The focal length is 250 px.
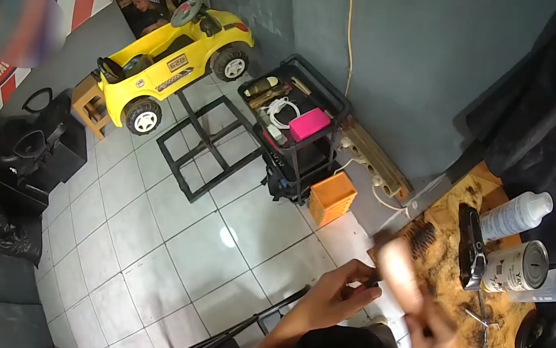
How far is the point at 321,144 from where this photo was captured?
3.620ft

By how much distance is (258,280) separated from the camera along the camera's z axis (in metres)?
1.244

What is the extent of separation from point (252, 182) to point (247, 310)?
27.94 inches

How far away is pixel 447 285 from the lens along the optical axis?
36.4 centimetres

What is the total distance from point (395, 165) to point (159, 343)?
1499 mm

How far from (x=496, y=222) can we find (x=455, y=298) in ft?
0.551

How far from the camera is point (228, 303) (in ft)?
3.919

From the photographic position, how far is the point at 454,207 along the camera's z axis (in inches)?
16.60

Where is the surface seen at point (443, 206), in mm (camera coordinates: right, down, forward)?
(335, 56, 428)

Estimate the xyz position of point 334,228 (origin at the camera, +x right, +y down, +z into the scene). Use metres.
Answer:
(0.308, 0.295, 1.334)

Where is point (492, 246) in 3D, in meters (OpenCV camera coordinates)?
(0.478, 0.145, 0.391)

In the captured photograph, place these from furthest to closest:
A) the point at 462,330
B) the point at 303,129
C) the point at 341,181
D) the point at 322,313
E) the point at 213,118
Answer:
the point at 213,118, the point at 341,181, the point at 303,129, the point at 462,330, the point at 322,313

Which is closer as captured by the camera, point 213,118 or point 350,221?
point 350,221

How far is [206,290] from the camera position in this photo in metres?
1.234

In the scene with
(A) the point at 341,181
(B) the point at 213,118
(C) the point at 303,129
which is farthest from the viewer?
(B) the point at 213,118

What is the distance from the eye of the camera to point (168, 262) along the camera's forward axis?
1309mm

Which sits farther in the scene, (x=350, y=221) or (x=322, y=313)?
(x=350, y=221)

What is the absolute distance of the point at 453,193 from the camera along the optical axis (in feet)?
1.433

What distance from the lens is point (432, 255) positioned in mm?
391

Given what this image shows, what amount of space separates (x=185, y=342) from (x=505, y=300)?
145.5cm

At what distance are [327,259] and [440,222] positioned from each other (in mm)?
957

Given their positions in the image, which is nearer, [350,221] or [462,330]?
[462,330]

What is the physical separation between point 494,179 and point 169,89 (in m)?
1.103
